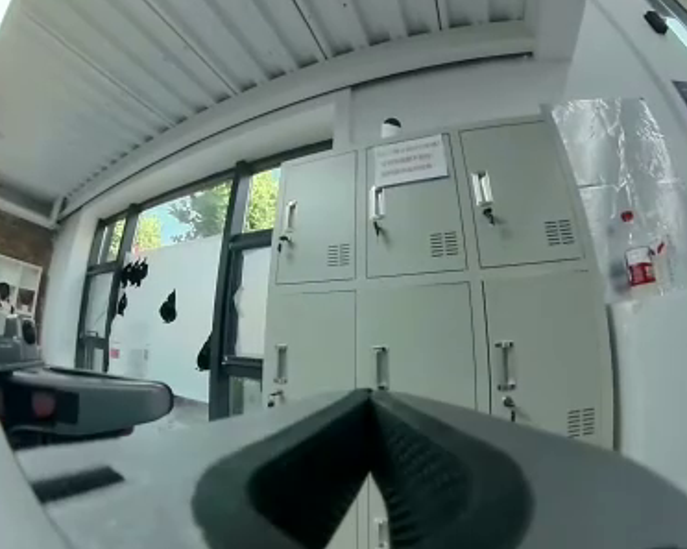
[INFO] farther from viewpoint the locker cabinet at <427, 285> vs the spot at pixel <362, 15>: The spot at pixel <362, 15>
[INFO] Distance (the locker cabinet at <427, 285>, the spot at pixel <383, 41>): 1.6 metres
[INFO] more distant: the spot at pixel <119, 280> or the spot at pixel <383, 41>: The spot at pixel <119, 280>
